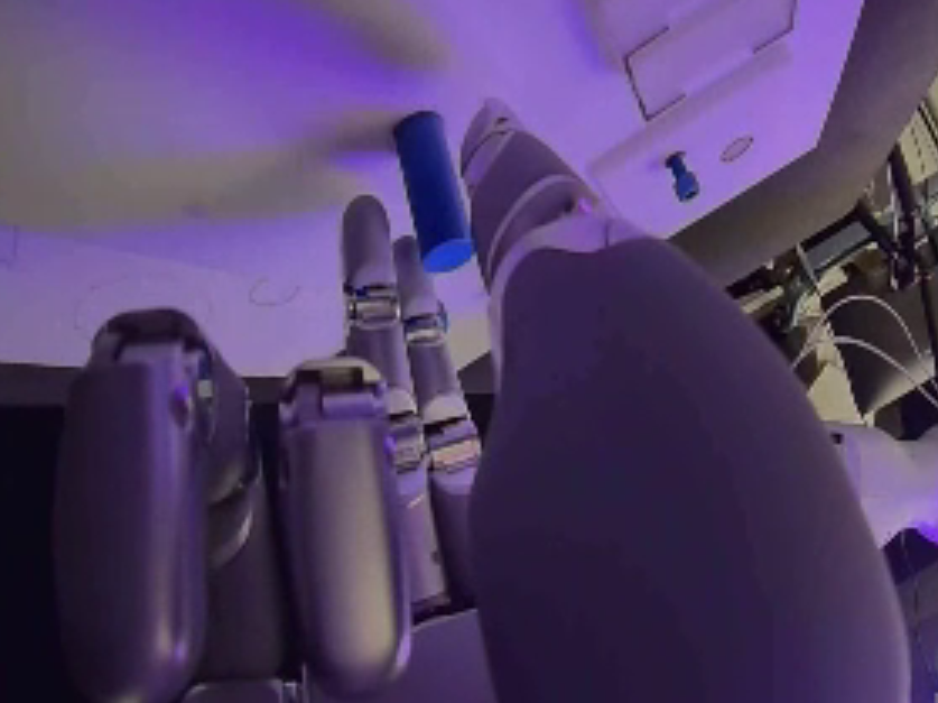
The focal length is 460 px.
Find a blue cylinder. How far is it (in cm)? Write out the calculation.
Pixel: (425, 146)
Opposite edges: (417, 116), (452, 267)
Size in pixels = √((452 − 417)² + (267 − 116)²) = 155 px
Actual size ≈ 4.5 cm
Distance = focal length × actual size ÷ size in pixels = 460 × 4.5 ÷ 155 = 13.4 cm
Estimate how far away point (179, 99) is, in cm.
9.6
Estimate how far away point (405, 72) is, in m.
0.13
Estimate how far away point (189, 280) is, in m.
0.16
